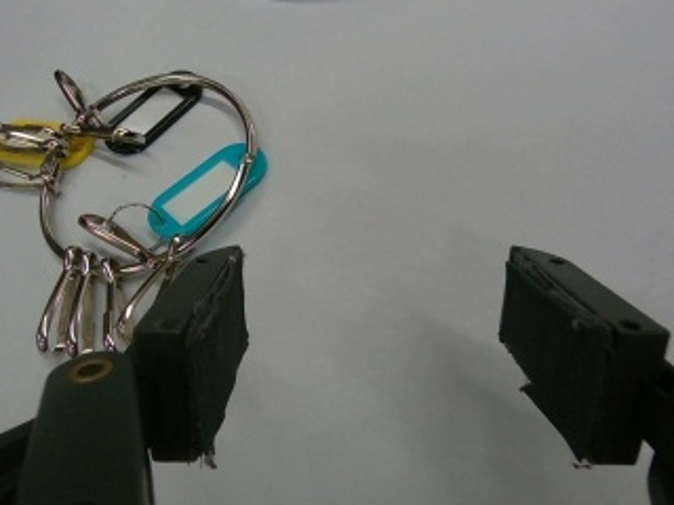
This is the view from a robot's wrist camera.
Prompt: Find the depth of the point at (567,51). Report lengths in inches. Number only.
Response: 6.9

Prompt: From this vantage point, how far off is the point at (510,125)? Report lengths in inches. Number only.
Response: 6.4

Prompt: Need depth of the point at (630,70) from the camera. Report lengths in inches. Number only.
Response: 6.6

Prompt: Which one's further back, the point at (268,83) or the point at (249,179)?
Response: point at (268,83)

Prompt: Give me the depth of the point at (586,306). Report lengths in inches. Number only.
Response: 2.9

